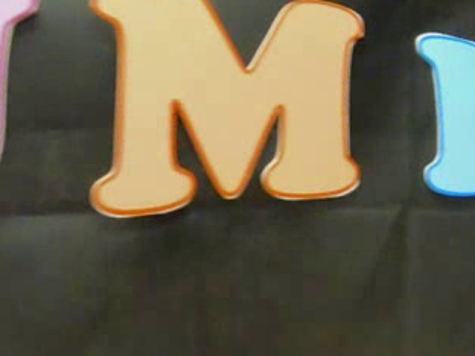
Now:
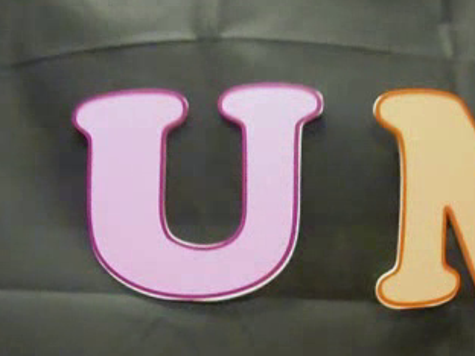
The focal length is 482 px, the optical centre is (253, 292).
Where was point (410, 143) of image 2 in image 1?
[131, 33]
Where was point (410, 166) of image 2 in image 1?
[129, 58]
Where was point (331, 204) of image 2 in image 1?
[38, 108]
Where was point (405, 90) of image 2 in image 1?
out of view
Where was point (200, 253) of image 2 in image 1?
out of view
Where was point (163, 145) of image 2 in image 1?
out of view
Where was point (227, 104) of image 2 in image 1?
out of view
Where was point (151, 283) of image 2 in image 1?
out of view
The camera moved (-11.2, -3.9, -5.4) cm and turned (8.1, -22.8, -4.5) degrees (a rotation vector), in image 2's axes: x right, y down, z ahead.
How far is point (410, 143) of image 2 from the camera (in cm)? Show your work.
Same point in image 1: (131, 33)
Lens distortion: too large to triangulate
Depth by eye ~ 55.2 cm
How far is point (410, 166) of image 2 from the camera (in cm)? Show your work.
Same point in image 1: (129, 58)
Lens distortion: too large to triangulate
Depth by eye ~ 55.5 cm
